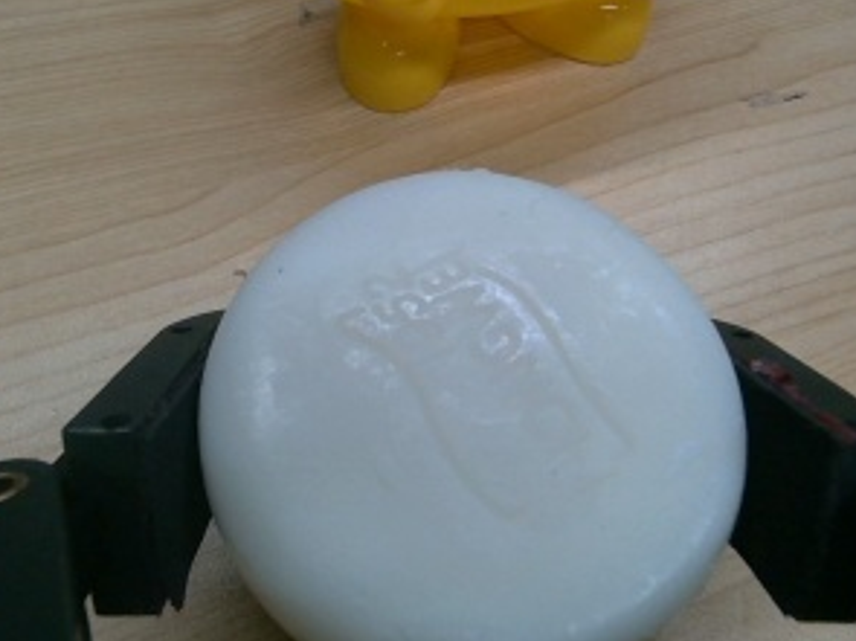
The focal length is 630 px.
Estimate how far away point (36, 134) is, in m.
0.156
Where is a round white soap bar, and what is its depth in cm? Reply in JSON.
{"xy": [471, 416], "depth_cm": 6.7}
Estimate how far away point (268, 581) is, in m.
0.066
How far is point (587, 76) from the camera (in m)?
0.171
